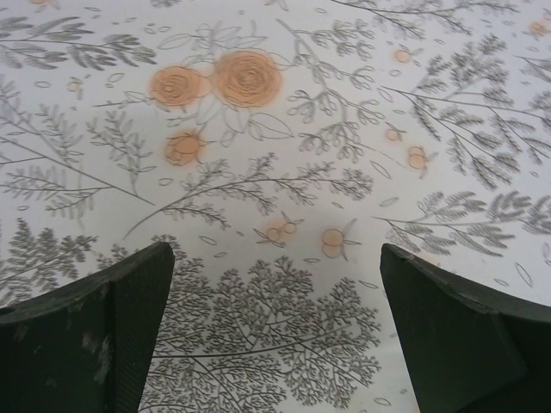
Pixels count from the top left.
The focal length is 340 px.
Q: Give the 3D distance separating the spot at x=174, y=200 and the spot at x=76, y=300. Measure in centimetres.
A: 9.4 centimetres.
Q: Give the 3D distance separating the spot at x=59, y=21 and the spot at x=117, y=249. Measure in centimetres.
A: 14.5 centimetres.
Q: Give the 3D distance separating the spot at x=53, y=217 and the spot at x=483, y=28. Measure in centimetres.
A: 27.9 centimetres.
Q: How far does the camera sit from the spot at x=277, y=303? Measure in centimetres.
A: 16.5 centimetres.
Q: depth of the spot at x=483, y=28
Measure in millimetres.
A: 216 millimetres.
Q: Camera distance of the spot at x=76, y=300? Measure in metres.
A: 0.085 metres.
